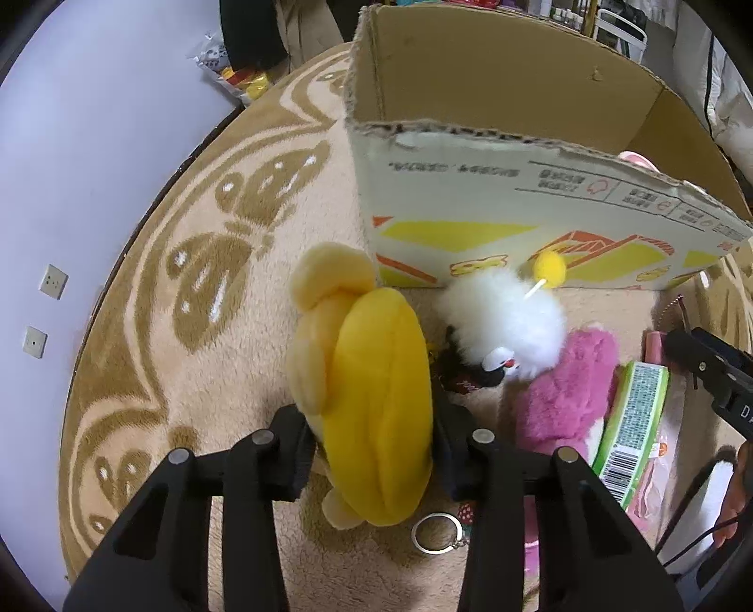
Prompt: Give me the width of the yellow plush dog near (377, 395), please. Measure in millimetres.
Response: 40 mm

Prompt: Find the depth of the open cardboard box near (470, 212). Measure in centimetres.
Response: 8.9 cm

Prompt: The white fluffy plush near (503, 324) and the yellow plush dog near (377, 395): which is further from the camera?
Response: the white fluffy plush

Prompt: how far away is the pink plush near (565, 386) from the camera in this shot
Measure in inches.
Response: 3.8 in

